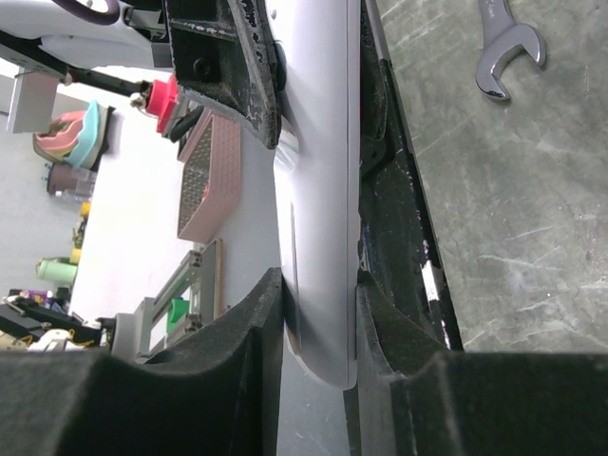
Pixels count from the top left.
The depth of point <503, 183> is 25.2 centimeters.
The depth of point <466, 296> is 25.9 centimeters.
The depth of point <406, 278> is 30.9 centimeters.
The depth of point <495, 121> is 26.7 centimeters.
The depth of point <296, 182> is 11.4 centimeters.
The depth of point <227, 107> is 13.5 centimeters.
